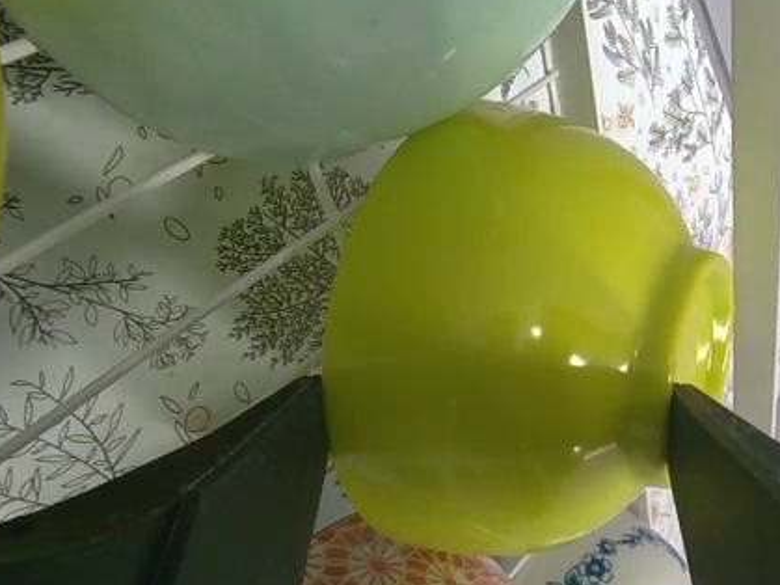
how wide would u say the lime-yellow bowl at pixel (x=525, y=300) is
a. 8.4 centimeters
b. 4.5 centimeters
a
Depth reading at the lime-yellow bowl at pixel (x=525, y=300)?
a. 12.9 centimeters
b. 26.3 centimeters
a
